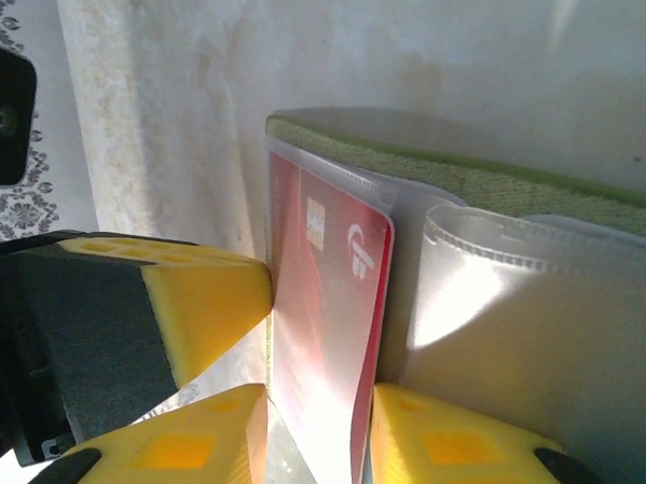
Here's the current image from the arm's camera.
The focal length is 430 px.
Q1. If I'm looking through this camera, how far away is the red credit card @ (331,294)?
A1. 10.1cm

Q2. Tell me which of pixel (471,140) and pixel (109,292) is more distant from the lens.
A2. pixel (109,292)

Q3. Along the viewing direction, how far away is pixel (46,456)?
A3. 11.9cm

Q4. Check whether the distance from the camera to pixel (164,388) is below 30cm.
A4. yes

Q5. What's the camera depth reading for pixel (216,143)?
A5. 16.5cm

